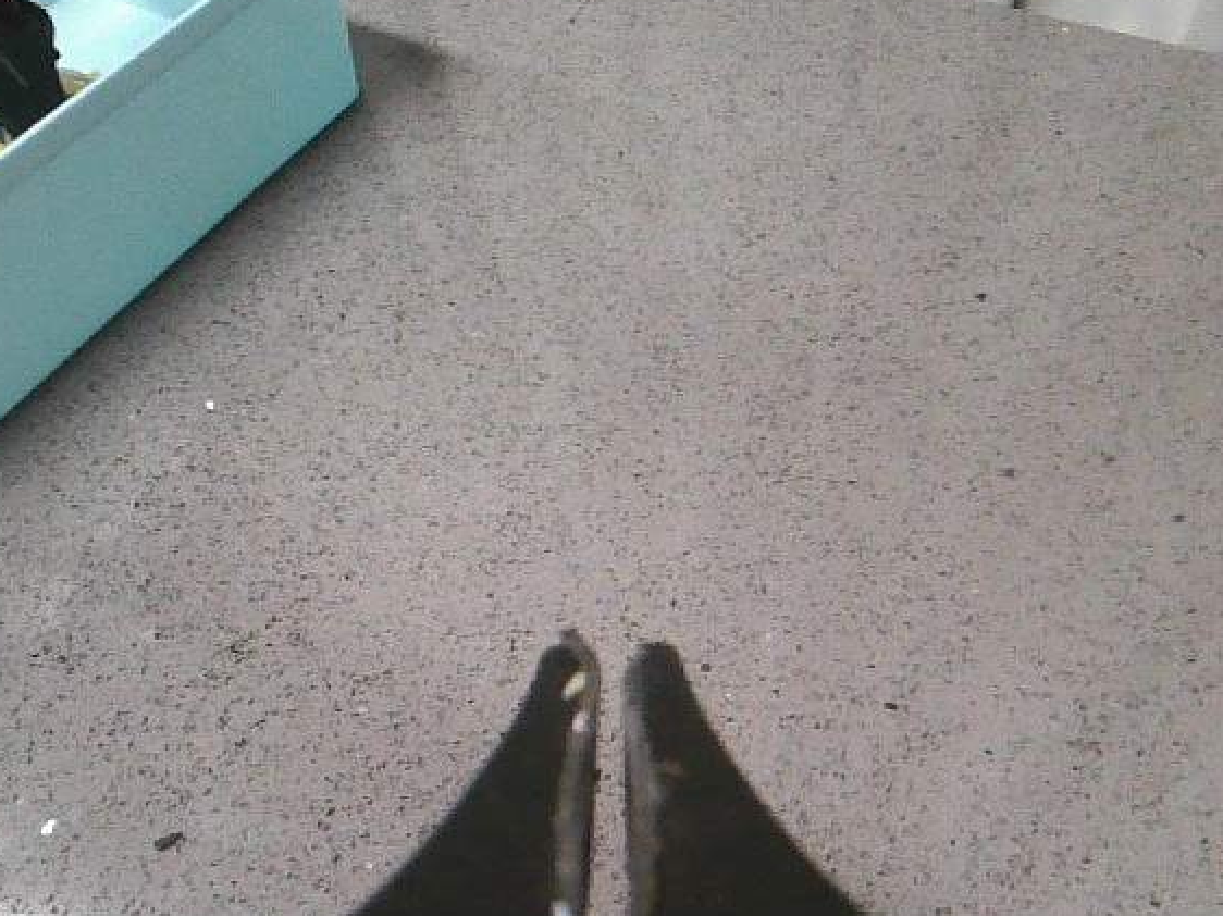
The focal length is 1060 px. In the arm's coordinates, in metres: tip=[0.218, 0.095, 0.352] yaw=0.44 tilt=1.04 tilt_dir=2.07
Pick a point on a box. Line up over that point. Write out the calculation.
Box: pixel (212, 31)
Going straight down, the gripper lands: below the picture
Gap right in the picture ≈ -0.172 m
Gap up in the picture ≈ 0.373 m
Picture right, in the arm's axes = (cos(yaw), sin(yaw)) = (cos(0.44), sin(0.44)) = (0.905, 0.426)
Picture up, in the arm's axes = (-sin(yaw), cos(yaw)) = (-0.426, 0.905)
Move = gap right × picture right + gap up × picture up = -0.172 × (0.905, 0.426) + 0.373 × (-0.426, 0.905) = (-0.315, 0.264) m
New position = tip + move = (0.218, 0.095) + (-0.315, 0.264) = (-0.097, 0.359) m
Length of the move = √((-0.315)² + 0.264²) = 0.411 m
Lined up to begin with (within 0.02 m)? 0.411 ≥ 0.02, so no
